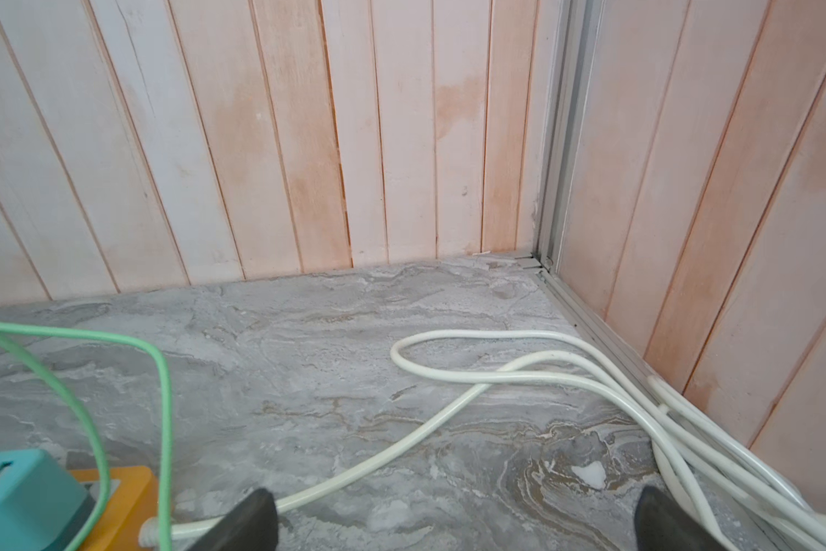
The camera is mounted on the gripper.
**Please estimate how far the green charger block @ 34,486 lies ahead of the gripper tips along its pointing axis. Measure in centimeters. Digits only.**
4.1

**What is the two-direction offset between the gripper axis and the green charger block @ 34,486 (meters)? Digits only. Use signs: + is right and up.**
(-0.178, -0.046)

